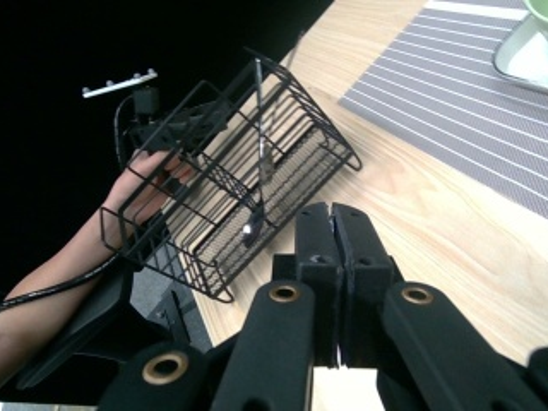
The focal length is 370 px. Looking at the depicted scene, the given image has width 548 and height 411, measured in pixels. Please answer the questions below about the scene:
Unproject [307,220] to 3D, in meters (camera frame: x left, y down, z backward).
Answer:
(-0.010, 0.004, -0.109)

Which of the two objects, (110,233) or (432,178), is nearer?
(432,178)

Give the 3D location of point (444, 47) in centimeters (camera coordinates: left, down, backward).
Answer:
(-17.7, -16.4, -37.6)

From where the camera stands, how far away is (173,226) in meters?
0.55

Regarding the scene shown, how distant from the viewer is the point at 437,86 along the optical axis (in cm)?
35.8

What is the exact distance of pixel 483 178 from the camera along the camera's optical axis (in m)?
0.28

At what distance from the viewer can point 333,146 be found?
41.3 centimetres

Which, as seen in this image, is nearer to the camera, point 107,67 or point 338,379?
point 338,379

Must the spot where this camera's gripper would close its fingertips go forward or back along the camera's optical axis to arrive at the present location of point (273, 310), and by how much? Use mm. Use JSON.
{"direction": "back", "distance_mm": 44}

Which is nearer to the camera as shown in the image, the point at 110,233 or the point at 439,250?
the point at 439,250

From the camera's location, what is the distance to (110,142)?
3.819 ft

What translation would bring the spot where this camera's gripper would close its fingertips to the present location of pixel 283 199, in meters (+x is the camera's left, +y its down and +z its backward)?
(0.003, -0.015, -0.315)

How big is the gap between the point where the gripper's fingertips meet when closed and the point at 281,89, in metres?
0.21

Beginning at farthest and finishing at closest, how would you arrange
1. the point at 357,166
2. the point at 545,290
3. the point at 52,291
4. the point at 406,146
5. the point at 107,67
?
1. the point at 107,67
2. the point at 52,291
3. the point at 357,166
4. the point at 406,146
5. the point at 545,290

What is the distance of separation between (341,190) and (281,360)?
0.33 metres

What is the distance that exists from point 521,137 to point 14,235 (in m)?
1.38

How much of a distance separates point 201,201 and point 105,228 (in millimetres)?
130

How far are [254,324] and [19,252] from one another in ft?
4.63

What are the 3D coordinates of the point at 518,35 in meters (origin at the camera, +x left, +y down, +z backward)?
(-0.209, -0.146, -0.308)

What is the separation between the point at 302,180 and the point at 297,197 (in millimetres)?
23

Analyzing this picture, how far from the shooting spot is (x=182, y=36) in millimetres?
1071

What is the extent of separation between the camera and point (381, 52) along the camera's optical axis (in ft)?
1.45

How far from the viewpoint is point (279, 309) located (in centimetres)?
6.8

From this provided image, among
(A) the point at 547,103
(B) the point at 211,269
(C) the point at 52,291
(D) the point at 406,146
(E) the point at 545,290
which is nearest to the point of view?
(E) the point at 545,290

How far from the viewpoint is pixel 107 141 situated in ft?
3.78

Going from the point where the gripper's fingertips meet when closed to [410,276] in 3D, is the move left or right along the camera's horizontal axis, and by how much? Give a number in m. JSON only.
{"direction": "right", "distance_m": 0.092}

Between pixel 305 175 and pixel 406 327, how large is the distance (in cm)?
36.5
